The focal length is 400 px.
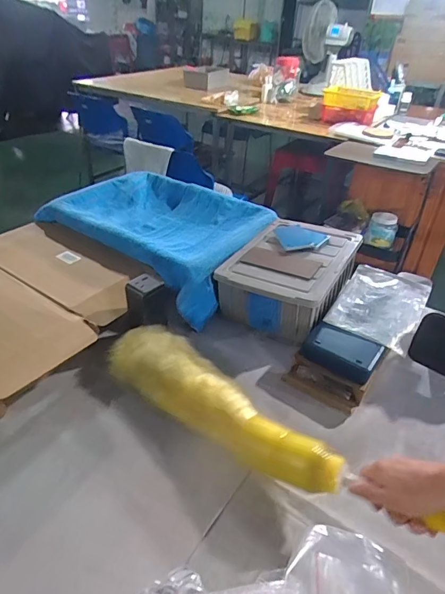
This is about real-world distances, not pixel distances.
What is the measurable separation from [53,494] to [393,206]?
1.805 m

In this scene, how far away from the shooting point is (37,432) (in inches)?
23.48

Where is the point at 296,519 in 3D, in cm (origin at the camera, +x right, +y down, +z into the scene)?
(9.4, 28.4, 51.7)

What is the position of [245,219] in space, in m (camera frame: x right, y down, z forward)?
(0.056, -0.187, 0.979)

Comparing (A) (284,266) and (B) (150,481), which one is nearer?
(B) (150,481)

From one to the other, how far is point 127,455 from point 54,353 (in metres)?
0.202

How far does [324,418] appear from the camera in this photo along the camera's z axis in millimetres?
643

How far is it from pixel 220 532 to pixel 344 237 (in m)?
0.627

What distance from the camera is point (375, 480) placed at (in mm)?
442

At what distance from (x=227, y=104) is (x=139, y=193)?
4.626ft

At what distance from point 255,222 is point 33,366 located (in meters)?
0.567

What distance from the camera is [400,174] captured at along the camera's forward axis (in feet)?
5.244

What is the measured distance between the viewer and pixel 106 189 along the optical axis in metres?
1.070

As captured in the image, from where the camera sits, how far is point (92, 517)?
0.504 meters

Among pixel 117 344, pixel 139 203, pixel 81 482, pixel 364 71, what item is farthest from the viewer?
pixel 364 71

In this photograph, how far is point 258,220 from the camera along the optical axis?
3.121 ft

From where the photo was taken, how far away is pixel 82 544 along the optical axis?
479 mm

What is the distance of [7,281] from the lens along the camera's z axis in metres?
0.775

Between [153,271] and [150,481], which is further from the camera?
[153,271]

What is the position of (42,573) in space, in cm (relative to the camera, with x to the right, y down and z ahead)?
(-20.3, 31.2, 45.7)

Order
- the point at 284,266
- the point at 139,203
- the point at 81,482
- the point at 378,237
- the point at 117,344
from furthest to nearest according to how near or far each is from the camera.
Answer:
the point at 378,237 > the point at 139,203 > the point at 284,266 > the point at 117,344 > the point at 81,482

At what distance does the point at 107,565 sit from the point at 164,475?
12.6cm

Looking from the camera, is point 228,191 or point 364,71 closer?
point 228,191
